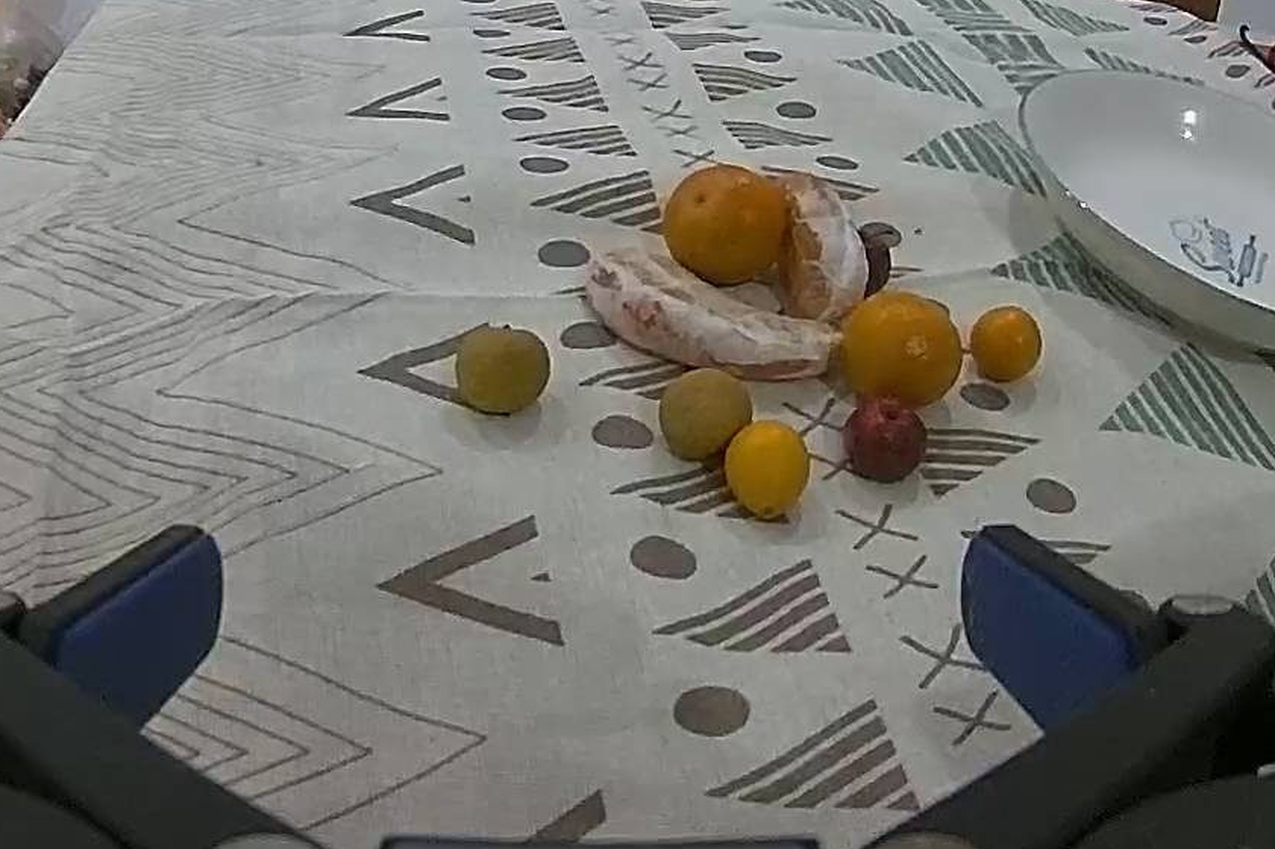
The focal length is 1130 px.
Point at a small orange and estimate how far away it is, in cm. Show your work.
Location: (899, 346)
Endpoints: (892, 396), (912, 295)
Apparent size = √((912 − 892)² + (396 − 295)²) = 103 px
Real size ≈ 3.1 cm
Depth = focal length × real size / apparent size = 1130 × 3.1 / 103 = 34.0 cm
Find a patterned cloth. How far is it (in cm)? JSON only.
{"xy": [200, 299], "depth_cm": 35.1}
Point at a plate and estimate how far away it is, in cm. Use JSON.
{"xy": [1186, 190], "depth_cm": 47.7}
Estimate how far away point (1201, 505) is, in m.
0.31
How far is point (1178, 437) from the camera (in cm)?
34.0
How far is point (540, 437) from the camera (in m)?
0.32
